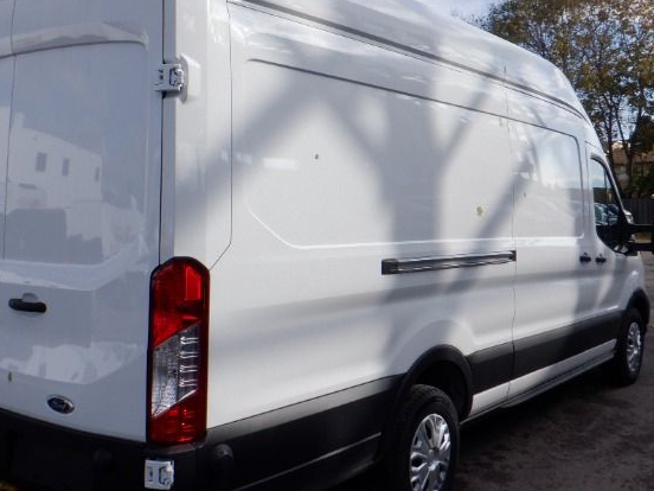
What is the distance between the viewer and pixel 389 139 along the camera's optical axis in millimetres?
3405

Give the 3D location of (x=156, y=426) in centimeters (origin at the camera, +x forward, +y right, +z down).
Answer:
(251, -58, 61)

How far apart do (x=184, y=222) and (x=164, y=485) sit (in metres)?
0.88

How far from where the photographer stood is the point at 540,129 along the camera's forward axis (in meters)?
4.81

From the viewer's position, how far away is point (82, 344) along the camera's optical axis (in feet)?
8.73

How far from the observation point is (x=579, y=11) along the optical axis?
88.1 ft

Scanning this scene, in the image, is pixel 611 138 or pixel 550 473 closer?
pixel 550 473

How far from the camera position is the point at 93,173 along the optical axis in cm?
266

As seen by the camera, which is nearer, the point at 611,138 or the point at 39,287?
the point at 39,287

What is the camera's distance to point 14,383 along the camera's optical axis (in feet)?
9.41

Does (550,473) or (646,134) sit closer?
(550,473)

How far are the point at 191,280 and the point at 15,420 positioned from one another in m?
0.99

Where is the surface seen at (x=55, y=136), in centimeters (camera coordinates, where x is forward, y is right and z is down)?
(279, -105, -42)

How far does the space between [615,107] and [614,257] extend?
2405cm

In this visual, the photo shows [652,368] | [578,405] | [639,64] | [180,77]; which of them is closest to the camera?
[180,77]

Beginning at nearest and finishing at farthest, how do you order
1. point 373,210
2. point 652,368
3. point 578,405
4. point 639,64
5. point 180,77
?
point 180,77 < point 373,210 < point 578,405 < point 652,368 < point 639,64

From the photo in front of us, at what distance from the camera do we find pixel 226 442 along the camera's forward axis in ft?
8.63

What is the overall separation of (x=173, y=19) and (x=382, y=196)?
4.20 ft

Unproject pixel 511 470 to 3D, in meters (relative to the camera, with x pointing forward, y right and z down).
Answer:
(4.51, 1.08, 1.32)

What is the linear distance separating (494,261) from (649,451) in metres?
1.79

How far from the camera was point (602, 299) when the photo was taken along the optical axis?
5696mm

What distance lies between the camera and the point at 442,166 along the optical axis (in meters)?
3.78

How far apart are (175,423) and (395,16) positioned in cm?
216
